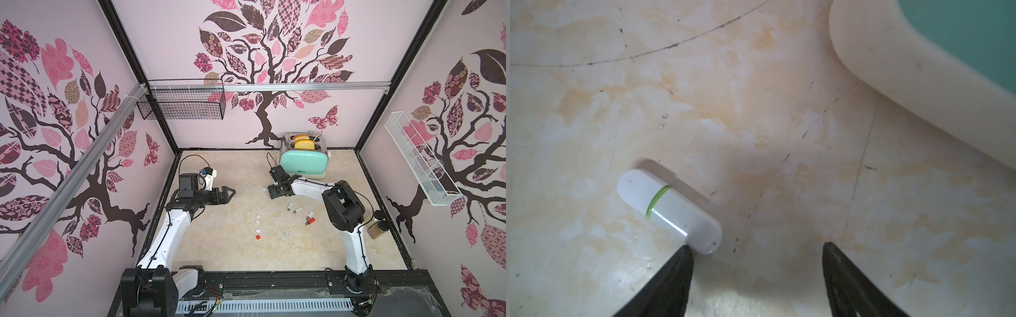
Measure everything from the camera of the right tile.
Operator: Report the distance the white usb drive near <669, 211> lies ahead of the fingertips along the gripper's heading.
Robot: Roughly 0.8 cm
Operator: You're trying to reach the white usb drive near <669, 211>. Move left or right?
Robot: Left
